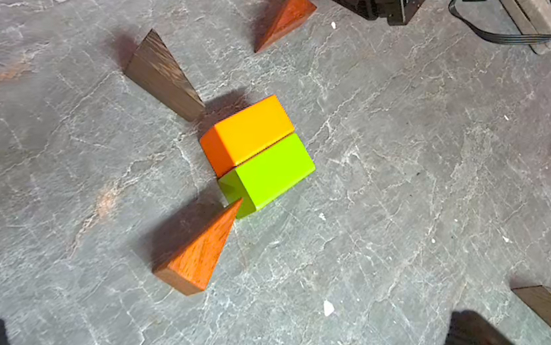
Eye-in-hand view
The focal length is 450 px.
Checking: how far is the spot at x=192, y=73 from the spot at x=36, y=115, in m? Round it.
Approximately 0.12 meters.
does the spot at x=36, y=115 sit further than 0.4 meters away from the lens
Nope
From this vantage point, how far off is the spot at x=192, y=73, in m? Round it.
0.34 meters.
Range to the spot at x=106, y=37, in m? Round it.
It's roughly 0.31 meters from the lens.
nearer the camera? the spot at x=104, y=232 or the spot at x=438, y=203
The spot at x=104, y=232 is closest.
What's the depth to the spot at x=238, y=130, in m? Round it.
Approximately 0.31 meters.
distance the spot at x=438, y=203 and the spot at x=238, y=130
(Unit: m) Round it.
Close to 0.22 meters.
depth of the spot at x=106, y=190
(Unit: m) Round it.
The depth is 0.28 meters.
